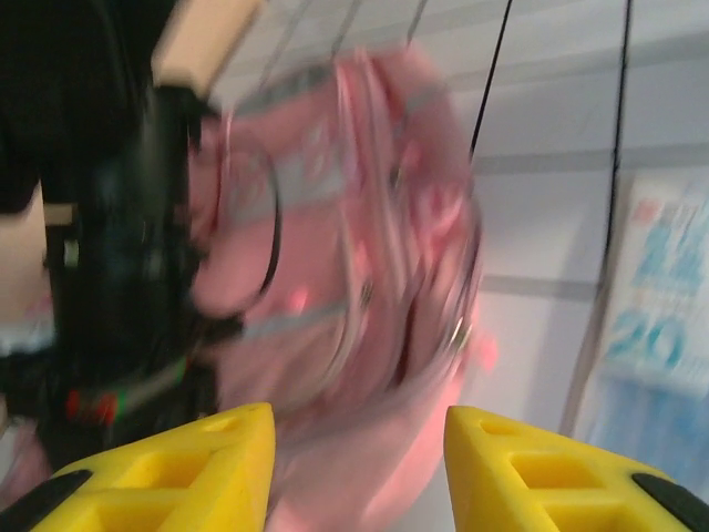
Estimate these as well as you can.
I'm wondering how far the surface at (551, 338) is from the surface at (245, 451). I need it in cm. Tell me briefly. Best guess: 22.2cm.
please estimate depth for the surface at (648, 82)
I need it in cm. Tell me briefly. Maybe 30.7cm.
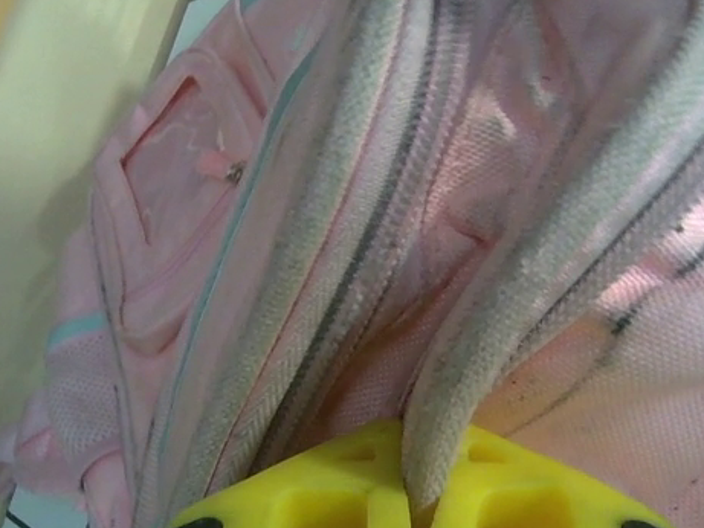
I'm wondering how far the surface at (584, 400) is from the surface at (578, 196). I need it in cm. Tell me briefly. Best guess: 3.1cm.
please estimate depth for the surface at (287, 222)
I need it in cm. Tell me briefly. Maybe 8.0cm.
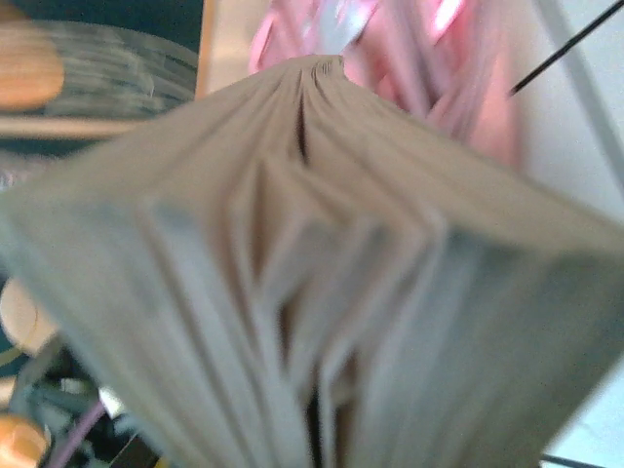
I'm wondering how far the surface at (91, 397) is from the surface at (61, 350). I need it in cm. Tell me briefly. Best guess: 4.5cm.
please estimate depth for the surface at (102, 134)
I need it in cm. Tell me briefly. Maybe 75.3cm.
